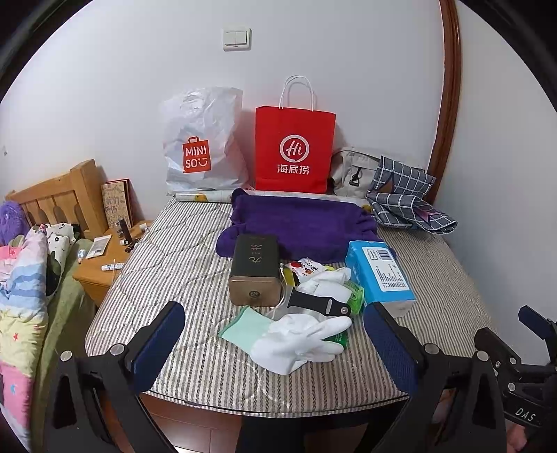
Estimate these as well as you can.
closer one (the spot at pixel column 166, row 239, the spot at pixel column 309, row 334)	the spot at pixel column 309, row 334
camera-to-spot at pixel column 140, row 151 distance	66.3 cm
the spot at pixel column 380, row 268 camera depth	35.3 cm
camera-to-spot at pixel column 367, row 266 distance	35.8 cm
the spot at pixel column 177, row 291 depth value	36.2 cm
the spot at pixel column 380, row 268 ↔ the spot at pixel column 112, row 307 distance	51.2 cm
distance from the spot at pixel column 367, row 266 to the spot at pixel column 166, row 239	45.1 cm
